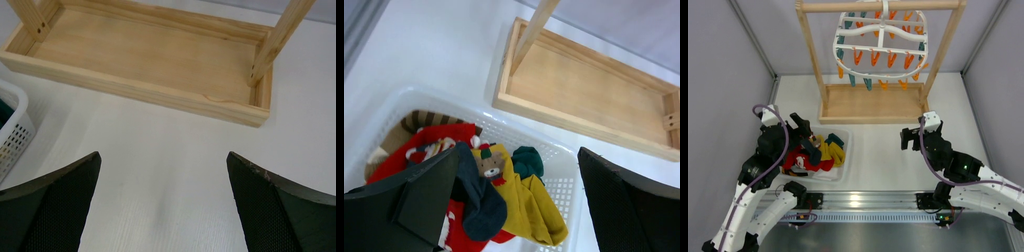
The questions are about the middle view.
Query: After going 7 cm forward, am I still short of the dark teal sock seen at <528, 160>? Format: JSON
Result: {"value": true}
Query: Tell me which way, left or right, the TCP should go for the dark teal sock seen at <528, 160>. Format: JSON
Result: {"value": "right"}
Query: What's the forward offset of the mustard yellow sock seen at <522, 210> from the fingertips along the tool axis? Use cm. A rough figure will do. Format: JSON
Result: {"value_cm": 2}
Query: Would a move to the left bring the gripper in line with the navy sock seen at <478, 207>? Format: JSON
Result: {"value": true}
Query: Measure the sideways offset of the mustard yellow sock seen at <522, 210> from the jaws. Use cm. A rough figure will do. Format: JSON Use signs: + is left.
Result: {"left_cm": -1}
